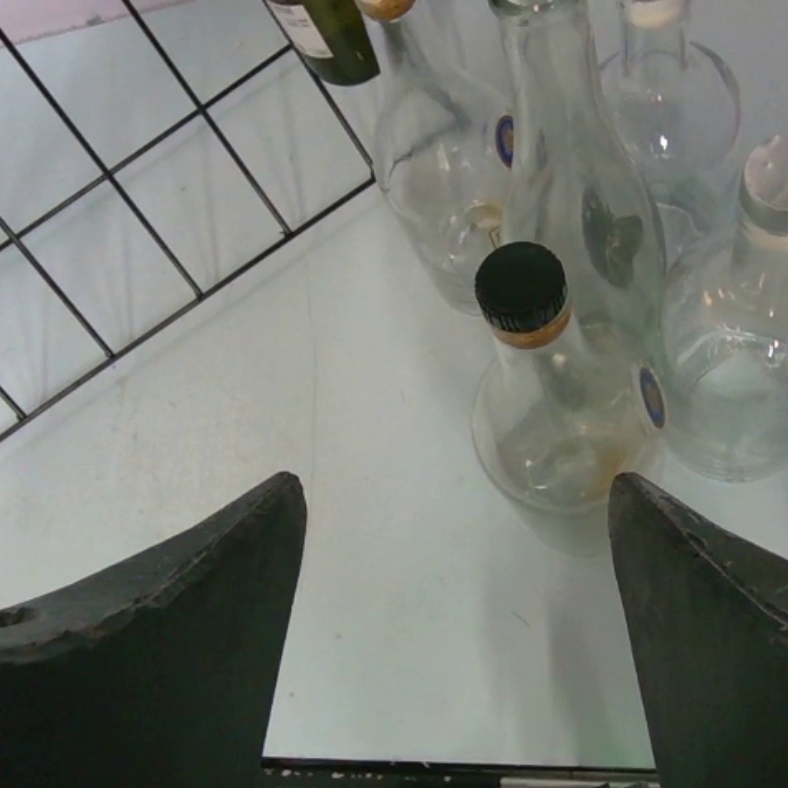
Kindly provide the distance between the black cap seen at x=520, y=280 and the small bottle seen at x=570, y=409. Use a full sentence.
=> Going straight from the black cap seen at x=520, y=280 to the small bottle seen at x=570, y=409 covers 7.5 cm.
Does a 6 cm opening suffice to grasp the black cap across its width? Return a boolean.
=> True
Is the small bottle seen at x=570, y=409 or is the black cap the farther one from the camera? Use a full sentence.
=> Between the small bottle seen at x=570, y=409 and the black cap, the greater distance from the camera belongs to the small bottle.
